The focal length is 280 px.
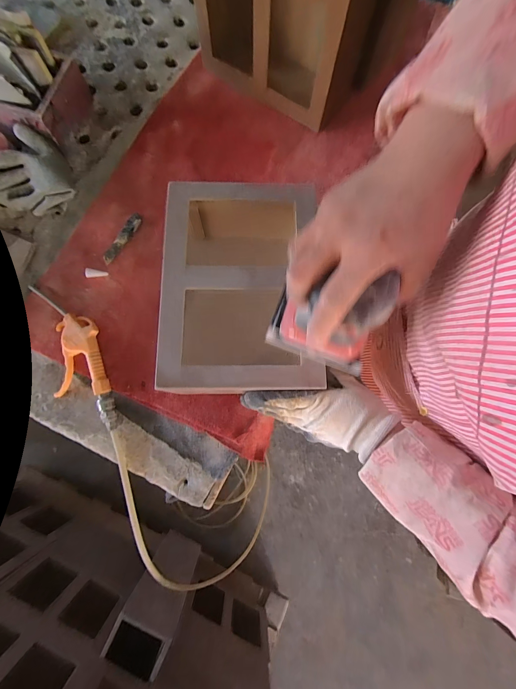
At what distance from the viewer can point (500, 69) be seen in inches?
6.42

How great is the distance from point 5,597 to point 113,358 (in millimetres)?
648

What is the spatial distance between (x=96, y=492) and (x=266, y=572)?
0.68 m

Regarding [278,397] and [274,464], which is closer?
[278,397]

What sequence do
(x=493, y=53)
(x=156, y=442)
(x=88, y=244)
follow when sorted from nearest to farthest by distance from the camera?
1. (x=493, y=53)
2. (x=156, y=442)
3. (x=88, y=244)

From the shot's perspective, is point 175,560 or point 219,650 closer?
point 219,650

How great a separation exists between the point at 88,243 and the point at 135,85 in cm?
36.4

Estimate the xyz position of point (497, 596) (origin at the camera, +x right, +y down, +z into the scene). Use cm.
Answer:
(19.3, 20.3, 23.0)

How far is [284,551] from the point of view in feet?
3.47

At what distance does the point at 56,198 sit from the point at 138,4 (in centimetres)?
51.7

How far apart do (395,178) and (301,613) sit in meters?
1.35

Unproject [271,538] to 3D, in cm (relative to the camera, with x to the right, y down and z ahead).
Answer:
(5.1, 73.2, 107.2)

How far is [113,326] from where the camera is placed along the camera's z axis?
0.47 meters

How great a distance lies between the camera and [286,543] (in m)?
1.07

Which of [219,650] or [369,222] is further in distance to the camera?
[219,650]

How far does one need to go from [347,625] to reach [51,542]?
101.2 centimetres

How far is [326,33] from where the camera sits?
418 mm

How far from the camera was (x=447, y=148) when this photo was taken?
7.05 inches

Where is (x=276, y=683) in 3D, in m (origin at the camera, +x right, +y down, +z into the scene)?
(0.064, 1.153, 0.967)

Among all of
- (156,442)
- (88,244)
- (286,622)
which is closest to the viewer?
(156,442)

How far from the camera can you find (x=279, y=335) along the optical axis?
1.064ft

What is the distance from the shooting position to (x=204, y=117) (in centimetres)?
55.4

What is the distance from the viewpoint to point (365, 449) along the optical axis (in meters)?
0.33
